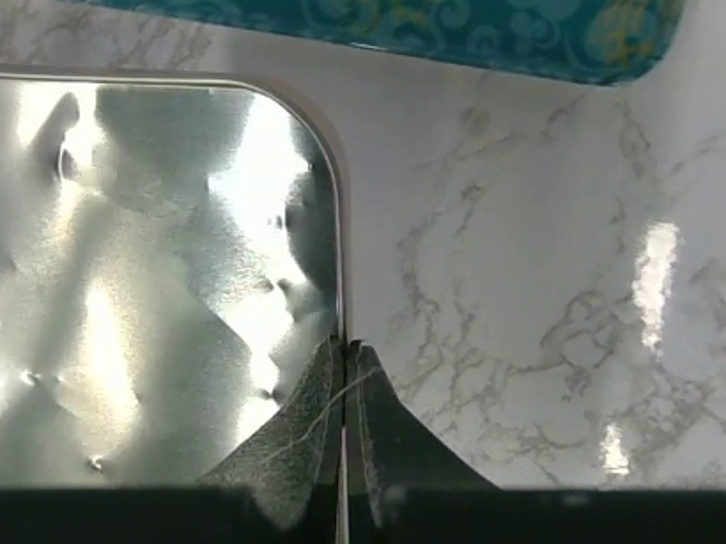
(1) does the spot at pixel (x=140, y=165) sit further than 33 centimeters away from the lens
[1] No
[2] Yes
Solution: 1
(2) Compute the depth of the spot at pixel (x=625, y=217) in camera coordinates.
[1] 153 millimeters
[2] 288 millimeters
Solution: 2
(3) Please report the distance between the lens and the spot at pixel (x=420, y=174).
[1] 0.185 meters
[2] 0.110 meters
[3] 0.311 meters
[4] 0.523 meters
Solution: 3
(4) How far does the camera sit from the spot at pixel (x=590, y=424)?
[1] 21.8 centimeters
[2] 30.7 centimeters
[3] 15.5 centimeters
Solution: 2
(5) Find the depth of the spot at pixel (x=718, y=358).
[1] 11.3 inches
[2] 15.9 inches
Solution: 1
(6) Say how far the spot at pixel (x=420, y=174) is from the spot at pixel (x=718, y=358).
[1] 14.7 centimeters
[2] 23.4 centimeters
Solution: 1
